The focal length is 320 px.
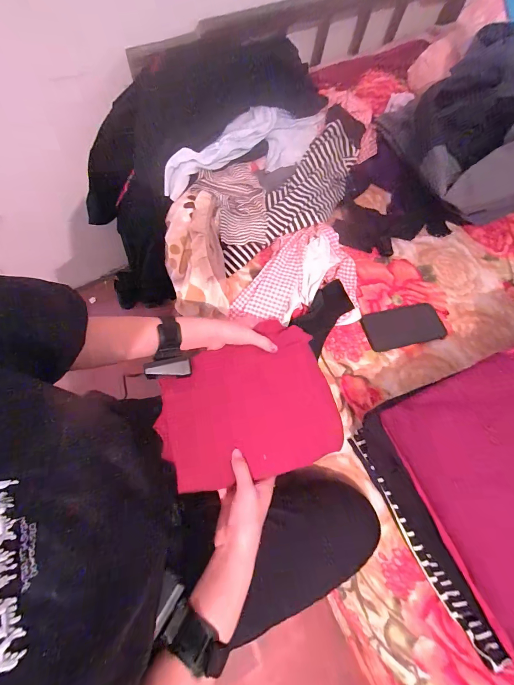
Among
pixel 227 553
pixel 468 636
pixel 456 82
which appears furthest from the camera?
pixel 456 82

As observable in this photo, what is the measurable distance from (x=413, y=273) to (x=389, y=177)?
275 millimetres

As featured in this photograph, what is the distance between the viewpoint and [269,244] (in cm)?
67.2

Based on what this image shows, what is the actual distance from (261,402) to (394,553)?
298 millimetres

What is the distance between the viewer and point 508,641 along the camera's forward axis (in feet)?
1.479

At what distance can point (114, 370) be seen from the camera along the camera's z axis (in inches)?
18.07

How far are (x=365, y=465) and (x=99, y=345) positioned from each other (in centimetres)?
45.6

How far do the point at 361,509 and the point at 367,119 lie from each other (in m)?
0.902

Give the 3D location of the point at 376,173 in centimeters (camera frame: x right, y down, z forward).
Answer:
(31.0, -45.5, 81.2)

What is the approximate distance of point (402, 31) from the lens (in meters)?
1.082

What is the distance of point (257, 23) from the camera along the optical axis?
0.772 m

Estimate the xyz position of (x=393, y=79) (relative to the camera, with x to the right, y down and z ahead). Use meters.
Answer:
(0.424, -0.835, 0.935)

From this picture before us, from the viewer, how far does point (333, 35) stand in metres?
0.934

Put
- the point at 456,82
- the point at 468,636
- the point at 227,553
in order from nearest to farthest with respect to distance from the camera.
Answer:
the point at 227,553, the point at 468,636, the point at 456,82

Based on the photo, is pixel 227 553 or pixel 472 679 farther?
pixel 472 679

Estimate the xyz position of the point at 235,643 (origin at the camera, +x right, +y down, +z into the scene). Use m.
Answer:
(-0.034, 0.392, 0.478)

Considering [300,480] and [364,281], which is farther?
[364,281]

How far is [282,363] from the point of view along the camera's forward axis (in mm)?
554

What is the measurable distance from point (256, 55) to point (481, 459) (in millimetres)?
964

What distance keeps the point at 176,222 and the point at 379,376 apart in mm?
520

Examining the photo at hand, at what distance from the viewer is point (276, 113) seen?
0.717 meters

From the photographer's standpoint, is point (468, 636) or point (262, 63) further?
point (262, 63)

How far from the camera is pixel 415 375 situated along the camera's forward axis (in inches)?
25.37
